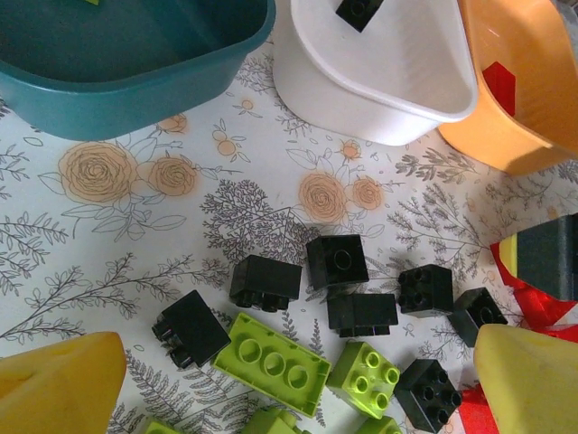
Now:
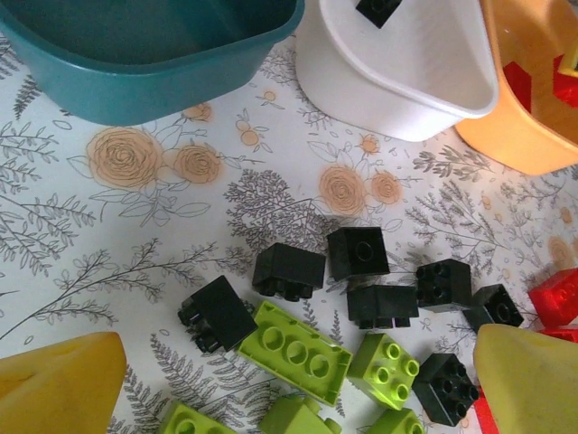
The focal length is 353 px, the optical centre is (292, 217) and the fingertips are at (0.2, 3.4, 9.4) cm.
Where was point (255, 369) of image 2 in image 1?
[232, 382]
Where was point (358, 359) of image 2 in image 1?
[337, 368]
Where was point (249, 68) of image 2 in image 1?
[223, 78]
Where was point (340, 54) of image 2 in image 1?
[313, 63]
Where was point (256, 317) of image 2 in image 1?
[232, 330]
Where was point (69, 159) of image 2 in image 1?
[41, 176]
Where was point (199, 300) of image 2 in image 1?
[170, 316]
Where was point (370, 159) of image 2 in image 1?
[351, 165]
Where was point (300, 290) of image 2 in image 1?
[275, 302]
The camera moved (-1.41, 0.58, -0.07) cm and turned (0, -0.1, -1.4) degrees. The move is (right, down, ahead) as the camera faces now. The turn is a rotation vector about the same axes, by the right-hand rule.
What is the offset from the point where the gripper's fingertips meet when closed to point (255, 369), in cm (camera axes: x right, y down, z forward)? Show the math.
Match in image 1: (232, 382)
Lens distortion: small
Corrected for the turn = (232, 382) rotated by (0, 0.1, 1.4) degrees = (229, 380)
Shift in x = 229 − 255 = -26 px
Pixels from centre = 229 − 292 = -63 px
Depth = (focal length × move right − pixels from centre × move ahead) / shift = (353 × (-1.41) − (-63) × (-0.07)) / (-26) = (-497.73 − 4.41) / (-26) = -502.14 / (-26) = 19.3 cm
Right of the camera = (x − centre x) × depth / focal length = (255 − 292) × 19.3 / 353 = -2.0 cm
Down from the camera = (y − centre y) × depth / focal length = (369 − 217) × 19.3 / 353 = 8.3 cm
Offset = (right, down, depth) − fingertips = (-2.0, 8.3, 19.3) − (0.2, 3.4, 9.4) = (-2.2, 4.9, 9.9) cm
Between the fingers? no
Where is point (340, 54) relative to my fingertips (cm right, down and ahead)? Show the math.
Match in image 1: (313, 63)
Lens distortion: small
Corrected for the turn = (313, 63) rotated by (0, 0.1, 1.4) degrees = (317, 64)
Shift in x = 317 − 340 = -23 px
Pixels from centre = 317 − 292 = 25 px
Depth = (focal length × move right − pixels from centre × move ahead) / shift = (353 × (-1.41) − 25 × (-0.07)) / (-23) = (-497.73 − (-1.75)) / (-23) = -495.98 / (-23) = 21.6 cm
Right of the camera = (x − centre x) × depth / focal length = (340 − 292) × 21.6 / 353 = 2.9 cm
Down from the camera = (y − centre y) × depth / focal length = (54 − 217) × 21.6 / 353 = -10.0 cm
Offset = (right, down, depth) − fingertips = (2.9, -10.0, 21.6) − (0.2, 3.4, 9.4) = (2.7, -13.4, 12.2) cm
Between the fingers? no
